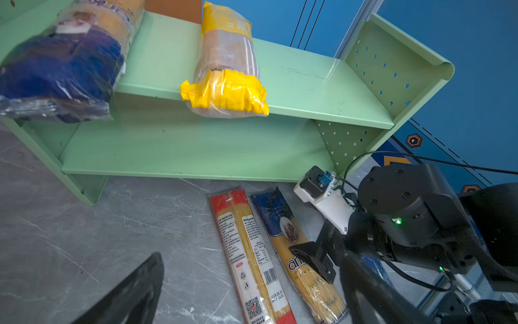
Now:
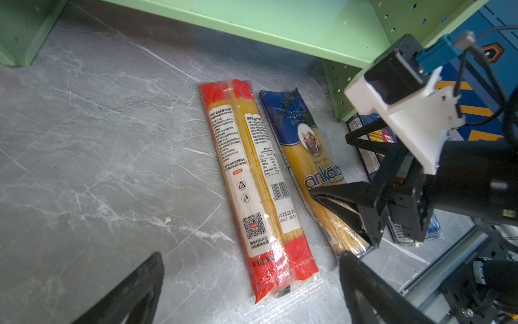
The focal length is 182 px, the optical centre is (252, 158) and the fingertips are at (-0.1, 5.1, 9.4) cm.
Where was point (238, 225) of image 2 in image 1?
[242, 308]
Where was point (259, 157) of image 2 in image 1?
[254, 250]
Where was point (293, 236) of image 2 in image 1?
[283, 313]
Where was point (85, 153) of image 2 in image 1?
[135, 262]
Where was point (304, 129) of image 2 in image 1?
[285, 221]
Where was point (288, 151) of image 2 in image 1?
[274, 240]
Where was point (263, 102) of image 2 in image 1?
[254, 203]
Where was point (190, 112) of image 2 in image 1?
[203, 217]
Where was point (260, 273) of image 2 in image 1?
out of view
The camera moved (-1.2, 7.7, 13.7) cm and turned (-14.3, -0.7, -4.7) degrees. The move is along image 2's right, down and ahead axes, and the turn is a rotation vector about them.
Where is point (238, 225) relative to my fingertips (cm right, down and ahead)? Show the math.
Match in image 1: (242, 308)
Lens distortion: small, but non-square pixels can throw off triangulation
Depth by eye ~ 22.6 cm
Right of the camera ~ -1.8 cm
Down from the camera ~ 7.8 cm
From the fingertips = (right, down, depth) - fingertips = (-1.8, 7.8, 22.6) - (-0.1, 5.1, 9.4) = (-1.7, 2.7, 13.2) cm
Between the fingers? no
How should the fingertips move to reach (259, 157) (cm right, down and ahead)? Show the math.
Match in image 1: (254, 250)
Lens distortion: small, but non-square pixels can throw off triangulation
Depth by eye ~ 24.9 cm
Right of the camera = (x - centre x) * depth / focal length = (259 - 252) * 24.9 / 182 = 1.0 cm
Down from the camera = (y - centre y) * depth / focal length = (157 - 158) * 24.9 / 182 = -0.1 cm
From the fingertips = (right, down, depth) - fingertips = (1.0, -0.1, 24.9) - (-0.1, 5.1, 9.4) = (1.1, -5.2, 15.5) cm
Between the fingers? no
